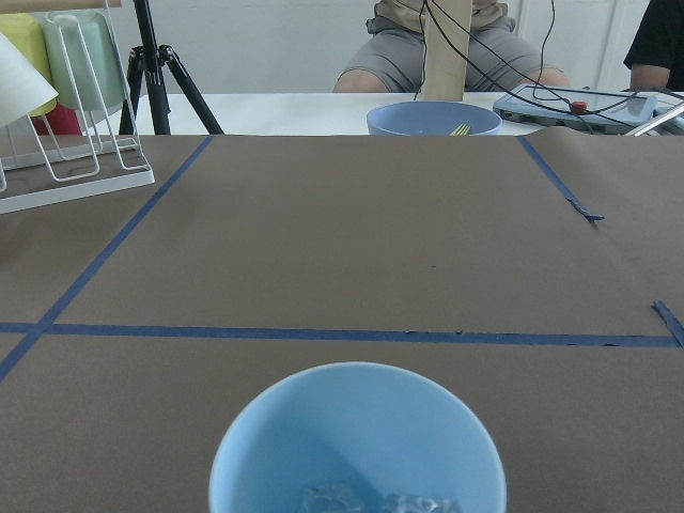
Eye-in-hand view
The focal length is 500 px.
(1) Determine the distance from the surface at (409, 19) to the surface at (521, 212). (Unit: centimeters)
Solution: About 120.1 cm.
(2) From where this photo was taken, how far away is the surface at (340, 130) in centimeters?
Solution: About 100.3 cm.
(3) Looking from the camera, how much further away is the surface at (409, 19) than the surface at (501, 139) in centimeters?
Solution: About 83.0 cm.
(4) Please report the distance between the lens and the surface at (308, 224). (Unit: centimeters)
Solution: About 44.0 cm.
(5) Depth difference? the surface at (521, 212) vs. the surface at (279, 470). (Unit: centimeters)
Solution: About 28.6 cm.
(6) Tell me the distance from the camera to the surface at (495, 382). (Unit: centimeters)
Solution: About 27.4 cm.
